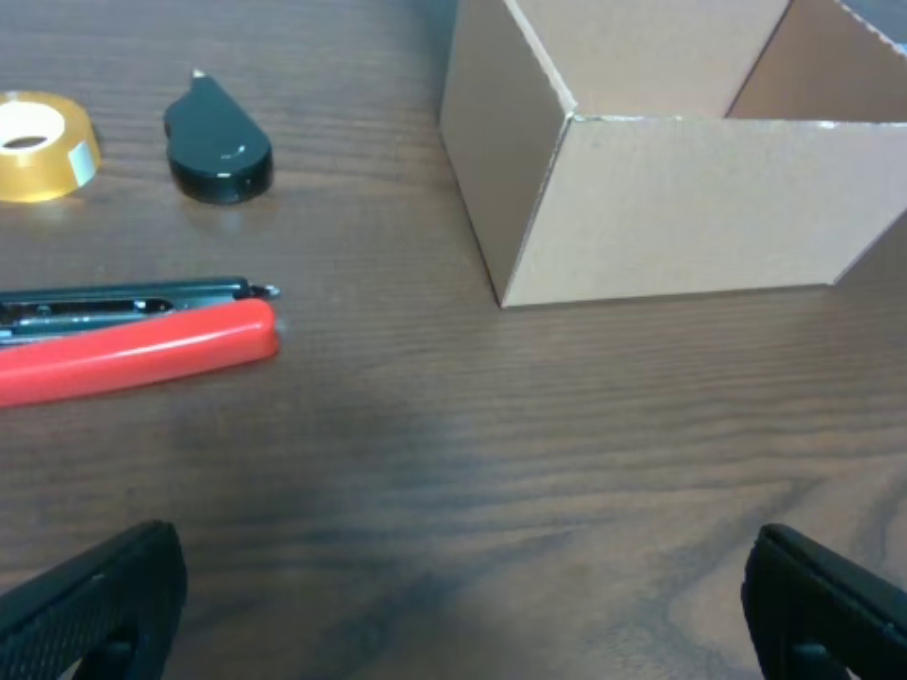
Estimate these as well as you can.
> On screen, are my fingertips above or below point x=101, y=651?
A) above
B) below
A
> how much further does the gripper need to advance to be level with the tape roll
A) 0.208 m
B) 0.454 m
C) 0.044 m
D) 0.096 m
A
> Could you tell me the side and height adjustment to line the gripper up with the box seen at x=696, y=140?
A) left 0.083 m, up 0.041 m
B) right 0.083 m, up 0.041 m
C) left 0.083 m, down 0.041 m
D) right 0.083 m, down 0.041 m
B
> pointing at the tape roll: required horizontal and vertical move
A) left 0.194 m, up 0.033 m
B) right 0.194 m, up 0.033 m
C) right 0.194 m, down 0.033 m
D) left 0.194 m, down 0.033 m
A
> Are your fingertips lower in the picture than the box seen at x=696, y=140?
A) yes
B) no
A
